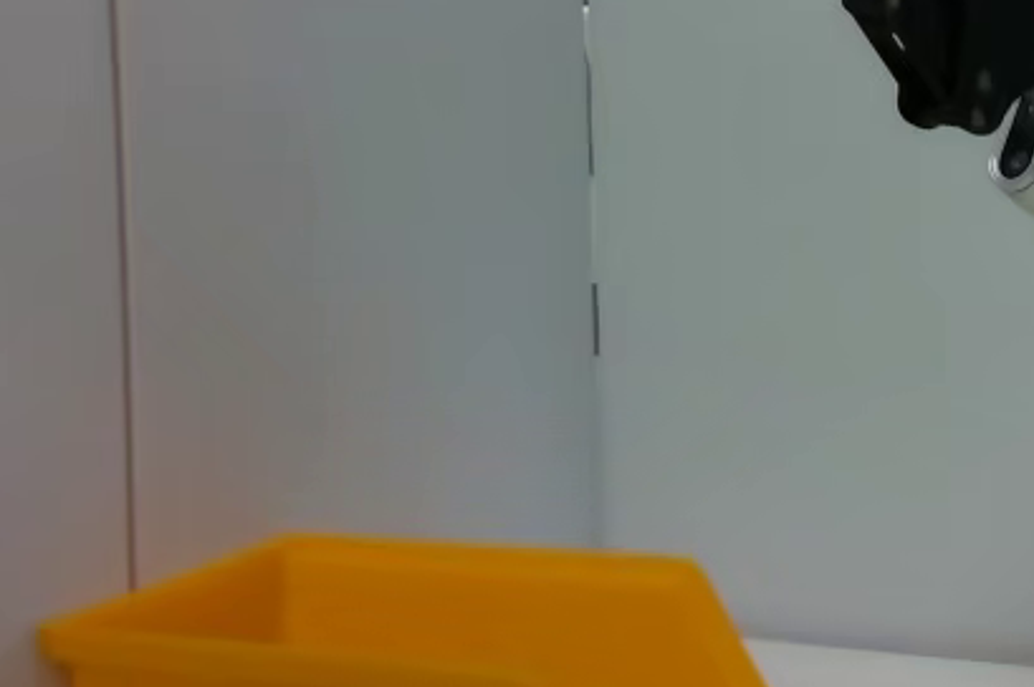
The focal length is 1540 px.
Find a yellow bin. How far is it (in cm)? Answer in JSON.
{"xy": [400, 665], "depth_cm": 46.0}
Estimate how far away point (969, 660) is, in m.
0.851
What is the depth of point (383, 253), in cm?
71.5
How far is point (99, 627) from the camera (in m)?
0.516
